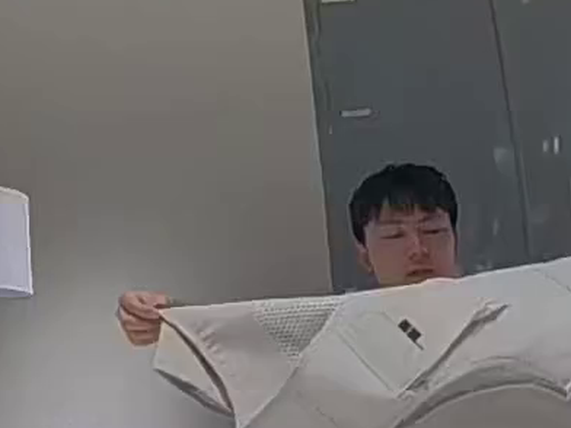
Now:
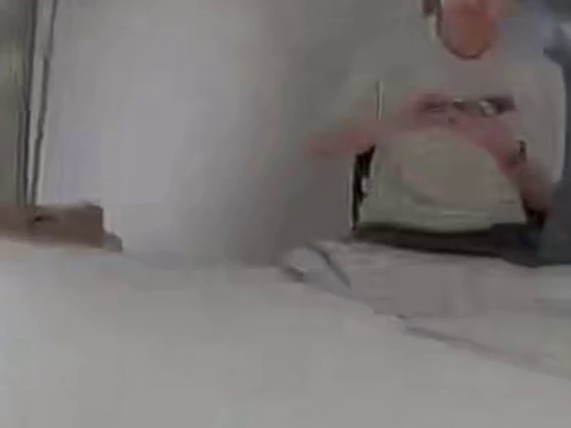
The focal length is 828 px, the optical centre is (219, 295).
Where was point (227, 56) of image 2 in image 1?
[151, 378]
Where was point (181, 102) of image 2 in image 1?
out of view
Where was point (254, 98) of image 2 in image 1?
[184, 416]
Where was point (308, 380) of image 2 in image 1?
out of view
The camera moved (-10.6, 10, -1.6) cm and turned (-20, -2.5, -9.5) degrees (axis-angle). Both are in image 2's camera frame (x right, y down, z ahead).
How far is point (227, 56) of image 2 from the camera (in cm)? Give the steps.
Match in image 1: (151, 378)
Lens distortion: too large to triangulate
Estimated depth: about 282.0 cm
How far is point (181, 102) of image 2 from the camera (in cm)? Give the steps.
Match in image 1: out of view, so can't triangulate
Estimated depth: about 287.7 cm
